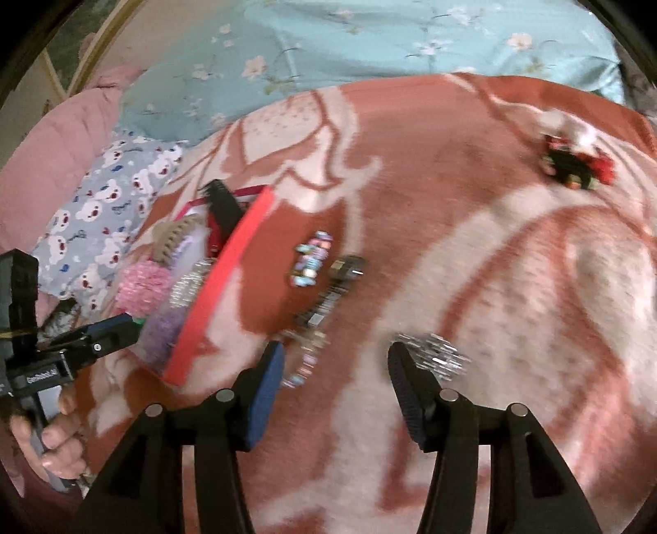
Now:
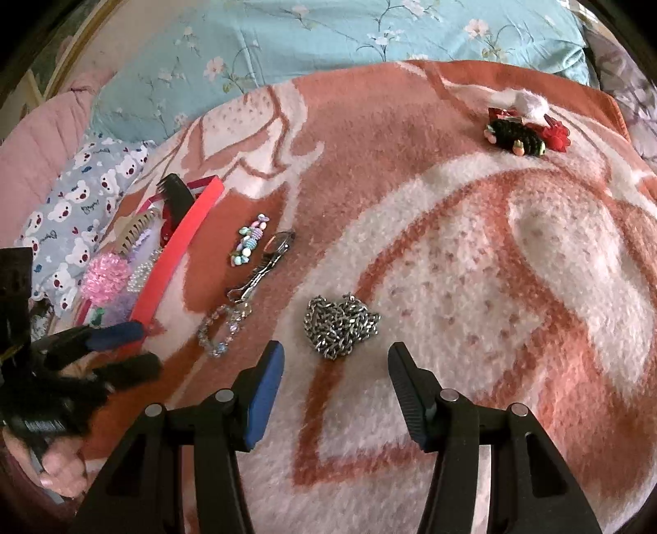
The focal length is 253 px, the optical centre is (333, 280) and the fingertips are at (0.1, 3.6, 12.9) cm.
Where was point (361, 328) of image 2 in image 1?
[449, 368]
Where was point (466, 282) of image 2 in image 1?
[534, 324]
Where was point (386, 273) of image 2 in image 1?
[464, 312]
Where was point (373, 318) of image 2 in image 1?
[461, 359]
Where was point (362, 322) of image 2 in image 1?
[449, 362]
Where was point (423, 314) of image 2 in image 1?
[499, 355]
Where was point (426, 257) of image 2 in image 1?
[500, 298]
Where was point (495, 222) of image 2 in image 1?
[556, 262]
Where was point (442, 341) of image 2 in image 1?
[515, 380]
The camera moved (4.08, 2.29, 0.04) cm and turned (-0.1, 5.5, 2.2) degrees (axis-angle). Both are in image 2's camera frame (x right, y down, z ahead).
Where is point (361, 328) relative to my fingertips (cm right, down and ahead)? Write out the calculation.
In image 1: (449, 368)
Lens distortion: too large to triangulate
Depth ≈ 14.0 cm
Right of the camera = (x − centre x) × depth / focal length = (361 − 333) × 14.0 / 253 = 1.5 cm
Down from the camera = (y − centre y) × depth / focal length = (328 − 280) × 14.0 / 253 = 2.7 cm
Offset = (right, down, depth) − fingertips = (1.5, 2.7, 14.0) − (0.1, 3.6, 12.9) = (1.4, -0.9, 1.1) cm
Between the fingers? maybe
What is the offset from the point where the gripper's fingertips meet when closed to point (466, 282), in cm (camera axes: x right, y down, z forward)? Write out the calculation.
In image 1: (534, 324)
Lens distortion: too large to triangulate
Depth ≈ 13.8 cm
Right of the camera ≈ 8.1 cm
Down from the camera ≈ 0.1 cm
Offset = (right, down, depth) − fingertips = (8.1, 0.1, 13.8) − (0.1, 3.6, 12.9) = (8.0, -3.5, 0.9) cm
Between the fingers? no
